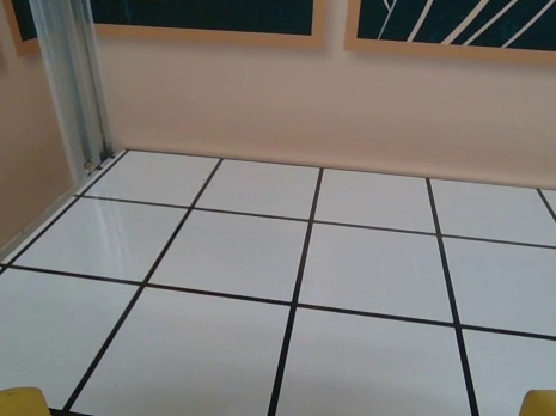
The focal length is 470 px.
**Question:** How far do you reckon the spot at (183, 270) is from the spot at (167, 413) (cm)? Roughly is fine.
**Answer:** 11

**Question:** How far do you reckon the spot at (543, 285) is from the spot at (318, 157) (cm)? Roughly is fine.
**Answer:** 25

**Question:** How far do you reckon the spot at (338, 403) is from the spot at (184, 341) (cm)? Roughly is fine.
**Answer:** 9

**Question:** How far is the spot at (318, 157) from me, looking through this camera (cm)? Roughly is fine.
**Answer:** 50

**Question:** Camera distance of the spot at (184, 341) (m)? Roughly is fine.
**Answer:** 0.26

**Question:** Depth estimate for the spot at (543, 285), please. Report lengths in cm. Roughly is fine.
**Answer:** 32

